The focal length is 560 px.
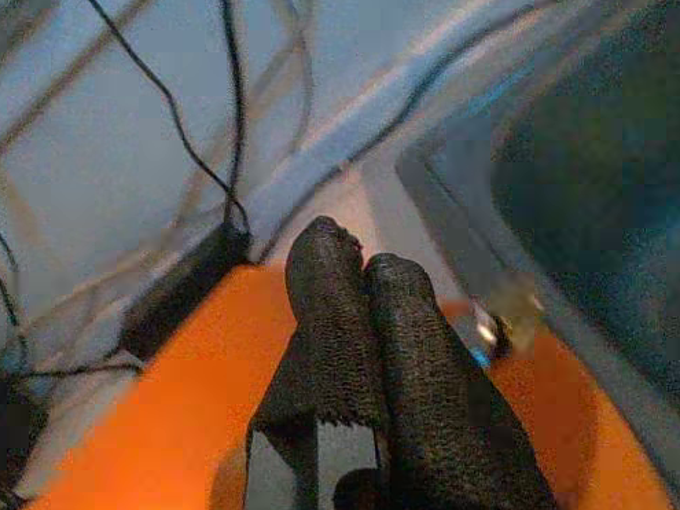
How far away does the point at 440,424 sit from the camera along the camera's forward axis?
62 millimetres

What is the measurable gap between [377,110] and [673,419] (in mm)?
343

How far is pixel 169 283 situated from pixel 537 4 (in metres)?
0.37

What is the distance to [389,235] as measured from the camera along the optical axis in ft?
1.17

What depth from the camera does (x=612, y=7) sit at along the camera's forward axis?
0.37 m

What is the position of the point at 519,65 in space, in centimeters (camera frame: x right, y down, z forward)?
(12.6, -13.3, 39.2)

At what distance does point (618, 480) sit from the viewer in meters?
0.14

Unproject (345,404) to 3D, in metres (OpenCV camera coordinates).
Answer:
(0.001, 0.017, 0.062)

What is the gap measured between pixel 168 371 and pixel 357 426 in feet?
0.78

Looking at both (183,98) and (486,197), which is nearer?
(486,197)

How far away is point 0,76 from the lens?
1.301ft

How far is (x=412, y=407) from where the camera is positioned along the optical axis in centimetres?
6.4

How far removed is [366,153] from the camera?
0.46 m

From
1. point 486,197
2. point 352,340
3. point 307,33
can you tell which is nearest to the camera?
point 352,340

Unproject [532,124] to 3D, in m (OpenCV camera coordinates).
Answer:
(0.122, -0.083, 0.358)

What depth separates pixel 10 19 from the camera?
0.36 m

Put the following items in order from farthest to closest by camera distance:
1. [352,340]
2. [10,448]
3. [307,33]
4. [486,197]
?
[10,448] > [307,33] > [486,197] > [352,340]

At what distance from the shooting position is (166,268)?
1.622 ft

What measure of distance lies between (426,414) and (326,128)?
419 millimetres

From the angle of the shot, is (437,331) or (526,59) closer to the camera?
(437,331)

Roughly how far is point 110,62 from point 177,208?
0.13m

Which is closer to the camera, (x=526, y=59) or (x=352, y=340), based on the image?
(x=352, y=340)
